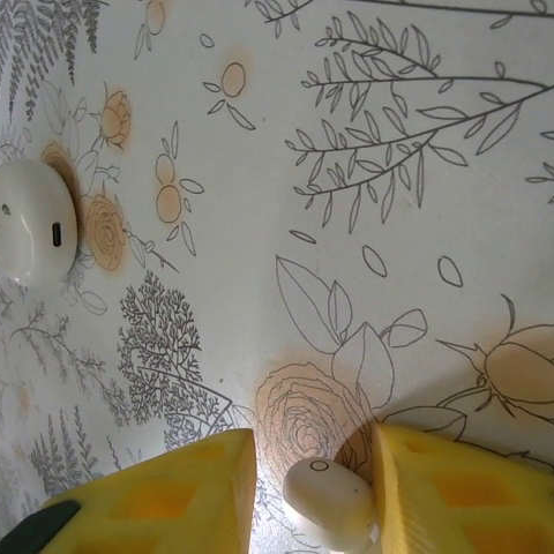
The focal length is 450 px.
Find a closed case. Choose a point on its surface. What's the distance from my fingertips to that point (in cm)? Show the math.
Where the fingertips would meet: pixel (316, 448), depth ≈ 9.3 cm
Closed case: pixel (30, 219), depth ≈ 15.7 cm
Forward = object depth - fingertip depth = 15.7 - 9.3 = 6.4 cm
Right of the fingertips ≈ -10.0 cm
Down from the fingertips ≈ -5.6 cm
Straight-line distance = √(forward² + right² + down²) = √(6.4² + (-10.0)² + (-5.6)²) = 13.1 cm
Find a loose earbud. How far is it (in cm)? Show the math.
Position in the image: (328, 500)
Opposite edges: (284, 479), (374, 528)
Apparent size = √((374 - 284)² + (528 - 479)²) = 102 px
Real size ≈ 2.2 cm
Depth = focal length × real size / apparent size = 450 × 2.2 / 102 = 9.7 cm
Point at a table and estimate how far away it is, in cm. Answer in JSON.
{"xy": [434, 173], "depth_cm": 7.9}
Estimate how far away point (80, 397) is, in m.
0.195
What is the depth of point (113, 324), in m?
0.165
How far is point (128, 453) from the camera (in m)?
0.171
